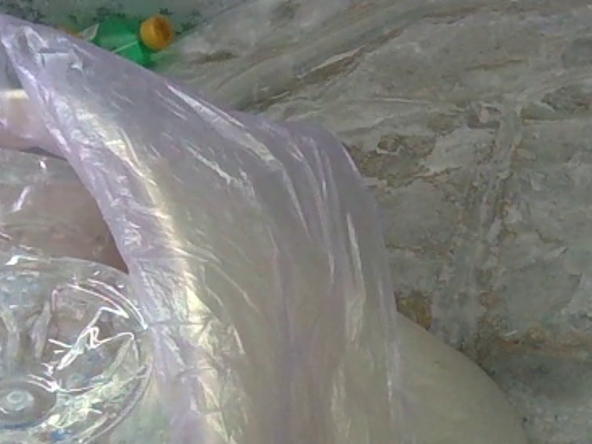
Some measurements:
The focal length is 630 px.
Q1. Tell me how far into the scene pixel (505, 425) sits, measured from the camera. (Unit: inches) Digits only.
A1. 13.7

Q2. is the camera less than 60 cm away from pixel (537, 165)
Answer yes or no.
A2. Yes.

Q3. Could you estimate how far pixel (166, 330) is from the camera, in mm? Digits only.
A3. 129

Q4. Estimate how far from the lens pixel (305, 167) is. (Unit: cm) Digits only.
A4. 16.2

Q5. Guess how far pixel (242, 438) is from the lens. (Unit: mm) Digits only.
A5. 120

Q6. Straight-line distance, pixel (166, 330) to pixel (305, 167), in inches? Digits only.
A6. 2.2

